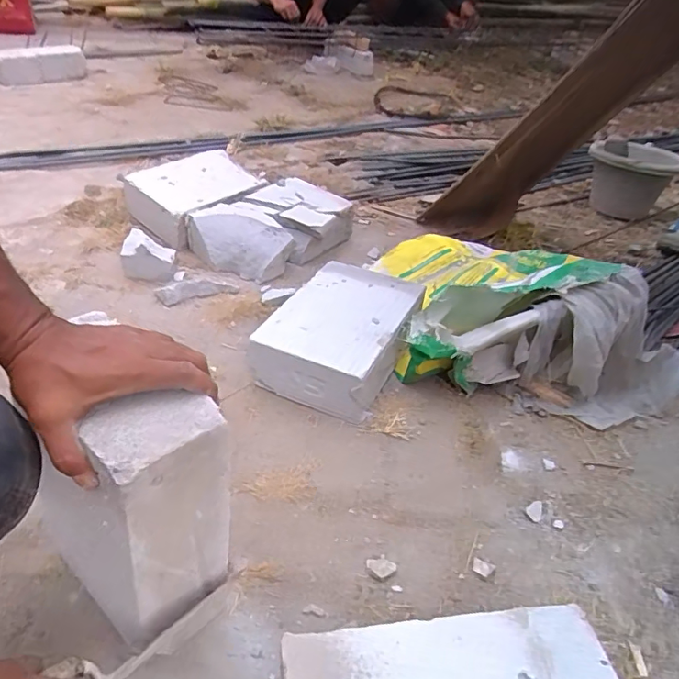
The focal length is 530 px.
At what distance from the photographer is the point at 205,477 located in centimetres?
43.7

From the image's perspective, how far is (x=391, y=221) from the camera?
1439mm

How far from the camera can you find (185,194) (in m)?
1.231

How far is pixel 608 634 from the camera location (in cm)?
60.6

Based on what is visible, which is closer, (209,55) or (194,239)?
(194,239)

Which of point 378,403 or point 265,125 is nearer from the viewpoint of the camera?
point 378,403

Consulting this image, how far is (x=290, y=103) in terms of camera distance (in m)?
2.125

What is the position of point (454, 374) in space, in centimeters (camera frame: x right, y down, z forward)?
(18.7, 5.7, 85.2)

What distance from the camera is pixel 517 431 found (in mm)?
849

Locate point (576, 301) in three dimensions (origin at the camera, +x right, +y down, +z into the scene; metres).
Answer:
(0.372, -0.060, 0.823)

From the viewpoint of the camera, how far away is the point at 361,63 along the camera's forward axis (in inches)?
100.85

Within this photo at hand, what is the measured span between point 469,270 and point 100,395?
841 millimetres

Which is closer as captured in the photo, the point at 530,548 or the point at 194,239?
the point at 530,548

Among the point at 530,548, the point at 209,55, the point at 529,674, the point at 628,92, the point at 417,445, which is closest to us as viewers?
the point at 529,674

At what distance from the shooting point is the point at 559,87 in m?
1.026

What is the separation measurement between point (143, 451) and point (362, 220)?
1141 millimetres

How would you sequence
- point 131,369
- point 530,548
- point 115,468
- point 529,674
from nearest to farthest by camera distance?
point 115,468
point 131,369
point 529,674
point 530,548

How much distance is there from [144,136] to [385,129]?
2.917 feet

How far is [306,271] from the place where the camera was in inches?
47.22

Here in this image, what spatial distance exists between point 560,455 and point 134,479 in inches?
25.95

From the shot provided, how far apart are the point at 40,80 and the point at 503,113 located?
6.172ft

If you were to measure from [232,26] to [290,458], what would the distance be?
2.403 m

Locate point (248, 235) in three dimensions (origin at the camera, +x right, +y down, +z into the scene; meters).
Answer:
(-0.200, -0.229, 1.153)
